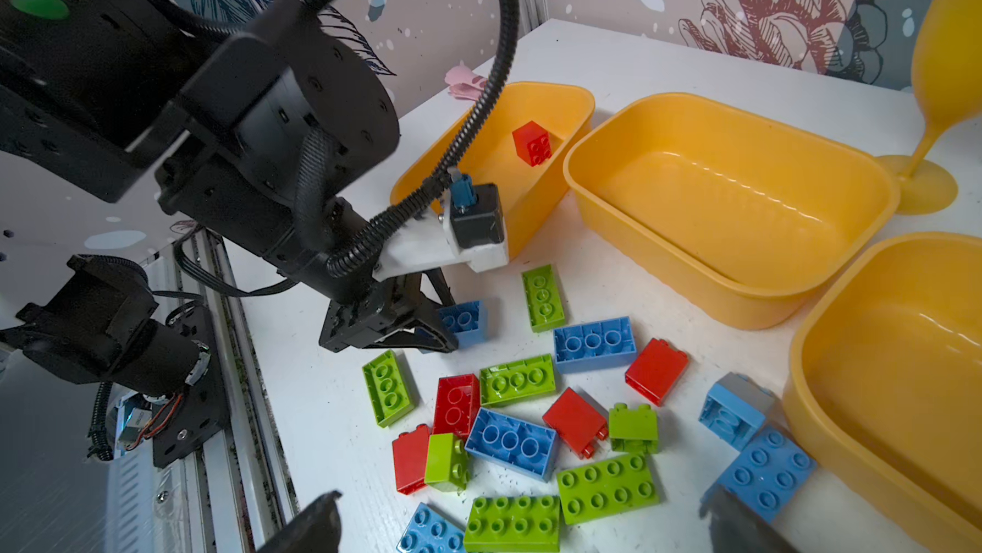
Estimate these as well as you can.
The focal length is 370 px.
[request] How far is the fingertip position from the small green brick at column 610, row 487? (Unit: inches) Roughly is fine. Format: JSON
[reply] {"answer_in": 7}
[request] gripper to the small red lego at column 412, row 443: go left or go right? Format: JSON
[reply] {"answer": "left"}
[request] Need depth of the small red lego at column 412, row 443 from the camera. (Unit: inches) Roughly is fine. Format: JSON
[reply] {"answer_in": 12}
